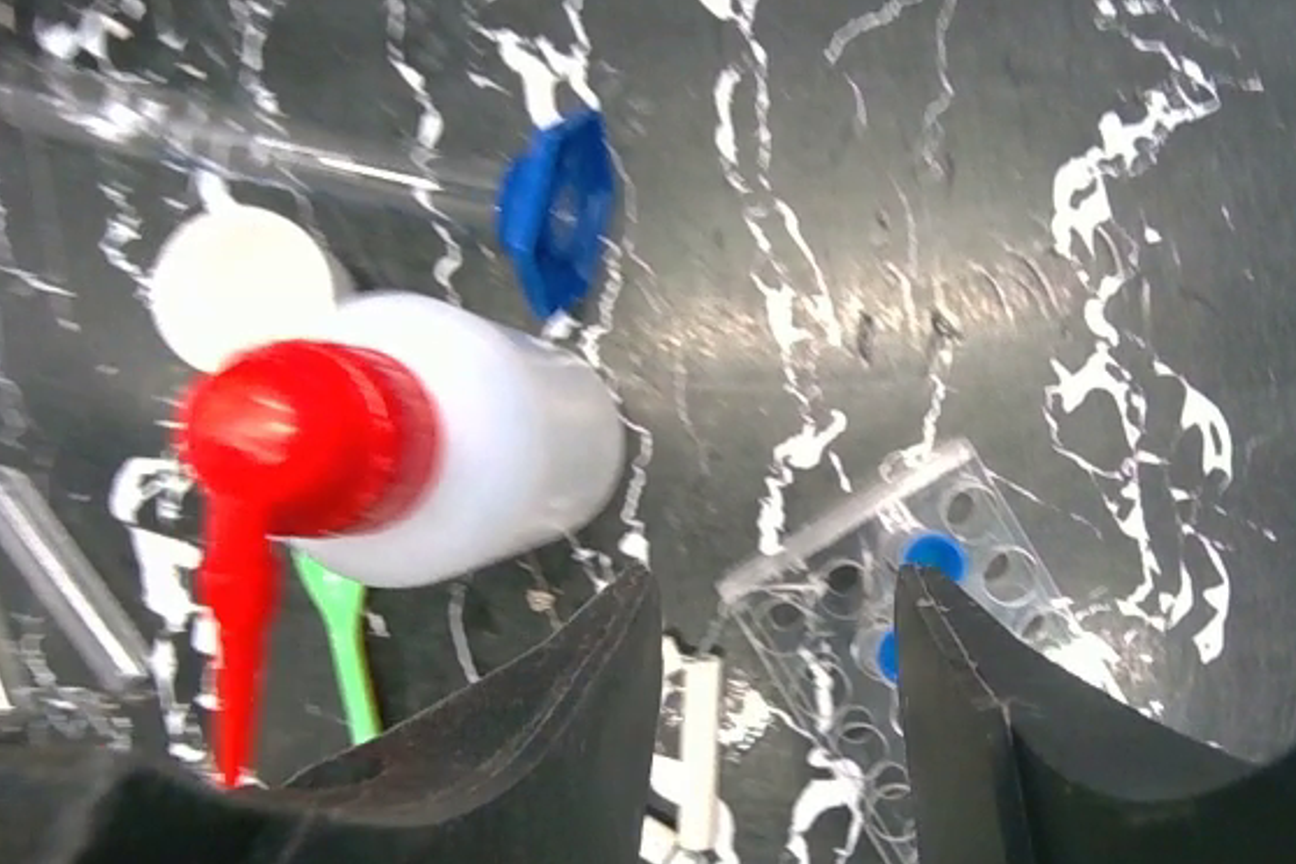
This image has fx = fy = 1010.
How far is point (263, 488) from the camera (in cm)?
14.8
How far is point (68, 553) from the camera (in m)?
0.299
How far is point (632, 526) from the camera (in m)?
0.295
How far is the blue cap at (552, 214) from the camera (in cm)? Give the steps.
Real size ≈ 5.0 cm
Endpoints: (530, 307), (578, 113)
Apparent size = √((578 - 530)² + (307 - 113)²) = 200 px
Distance from the camera = focal length · real size / apparent size = 1010 · 5.0 / 200 = 25.2 cm
